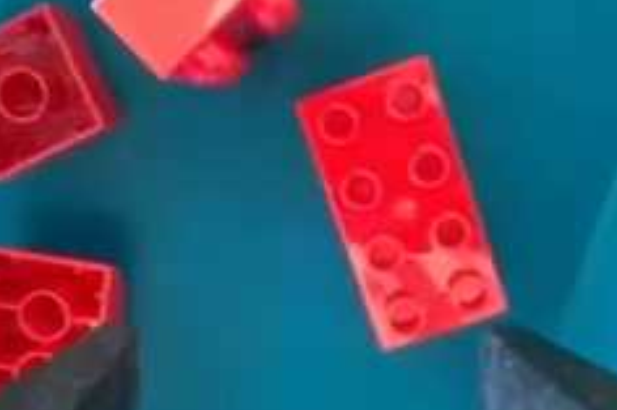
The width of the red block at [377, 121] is 3.0cm.
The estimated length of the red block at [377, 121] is 5.9cm.
